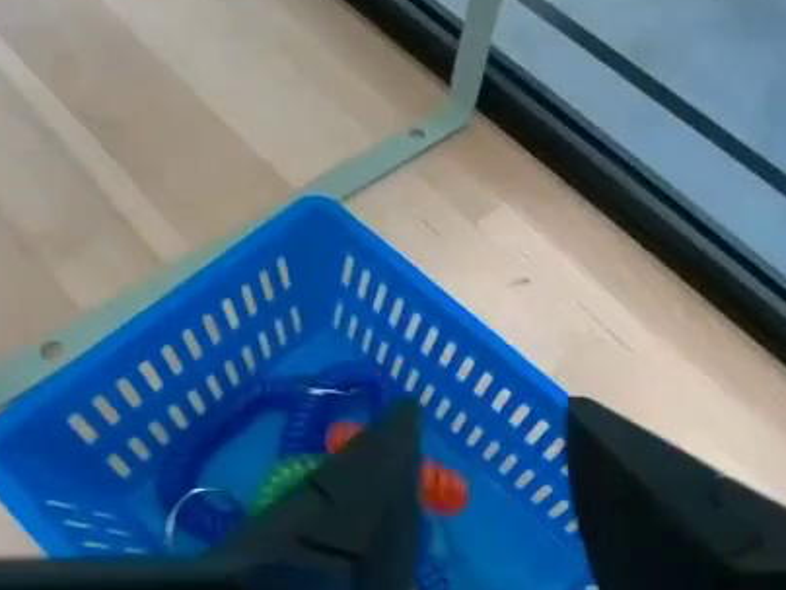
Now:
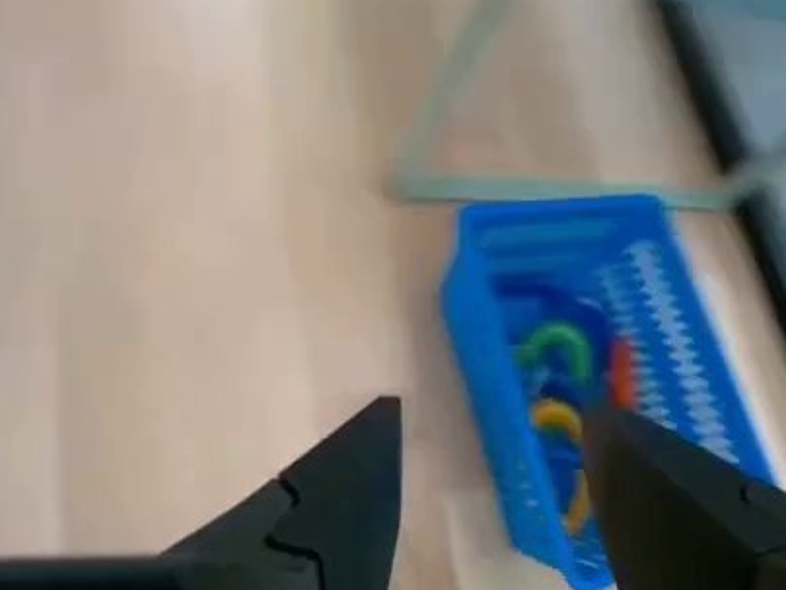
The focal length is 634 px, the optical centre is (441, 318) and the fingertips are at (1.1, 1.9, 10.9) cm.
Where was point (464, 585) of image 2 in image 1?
out of view
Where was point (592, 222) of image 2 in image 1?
[267, 271]
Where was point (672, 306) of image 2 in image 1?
[426, 326]
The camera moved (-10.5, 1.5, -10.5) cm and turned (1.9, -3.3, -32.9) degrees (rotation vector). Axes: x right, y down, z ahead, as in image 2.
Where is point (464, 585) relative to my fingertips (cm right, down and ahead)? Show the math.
Same point in image 1: out of view, so can't triangulate
Estimated depth ~ 26.1 cm
Right of the camera = (x - centre x) * depth / focal length = (464 - 441) * 26.1 / 634 = 0.9 cm
Down from the camera = (y - centre y) * depth / focal length = (585 - 318) * 26.1 / 634 = 11.0 cm
Offset = (right, down, depth) - fingertips = (0.9, 11.0, 26.1) - (1.1, 1.9, 10.9) = (-0.2, 9.1, 15.2) cm
If I closed now, would that point be between the fingertips? no
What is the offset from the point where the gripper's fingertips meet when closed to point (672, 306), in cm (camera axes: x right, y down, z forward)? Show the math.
Same point in image 1: (426, 326)
Lens distortion: small
Without the rotation = (426, 326) rotated by (-1.9, 3.3, 32.9) degrees = (453, 347)
Disparity in x = 453 - 672 = -219 px
Pixels from centre = 453 - 441 = 12 px
Depth = (focal length * move right - pixels from centre * move ahead) / disparity = (634 * (-10.5) - 12 * (-10.5)) / (-219) = (-6657 - (-126)) / (-219) = -6531 / (-219) = 29.8 cm
Right of the camera = (x - centre x) * depth / focal length = (672 - 441) * 29.8 / 634 = 10.9 cm
Down from the camera = (y - centre y) * depth / focal length = (306 - 318) * 29.8 / 634 = -0.6 cm
Offset = (right, down, depth) - fingertips = (10.9, -0.6, 29.8) - (1.1, 1.9, 10.9) = (9.8, -2.5, 18.9) cm
If I closed now, would that point be between the fingertips? no
